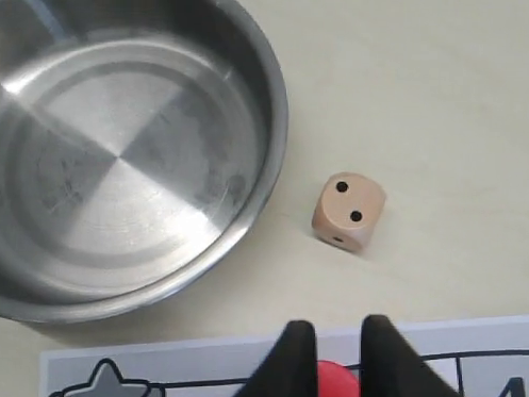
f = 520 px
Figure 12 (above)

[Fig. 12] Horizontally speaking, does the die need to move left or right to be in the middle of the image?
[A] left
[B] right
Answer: [A] left
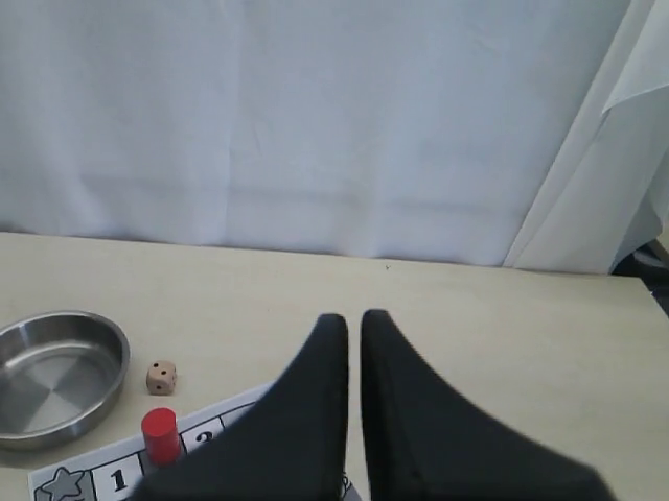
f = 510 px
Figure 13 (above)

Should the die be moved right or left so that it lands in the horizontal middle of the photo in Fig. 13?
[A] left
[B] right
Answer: [B] right
